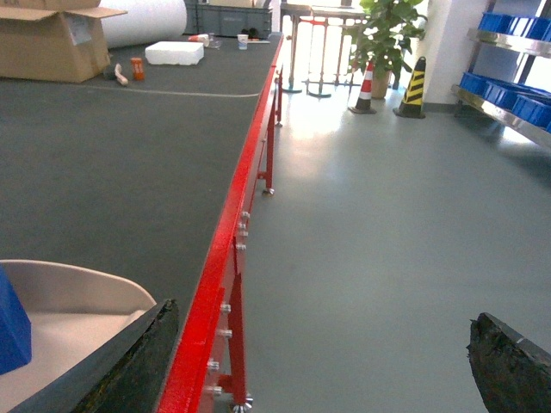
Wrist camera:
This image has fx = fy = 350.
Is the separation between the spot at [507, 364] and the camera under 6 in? yes
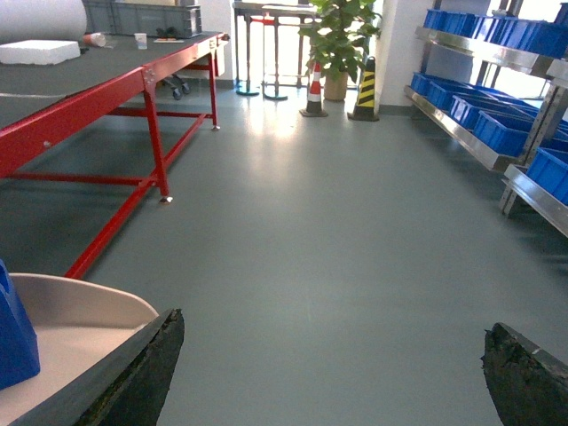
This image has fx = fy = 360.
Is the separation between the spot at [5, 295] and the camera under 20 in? yes
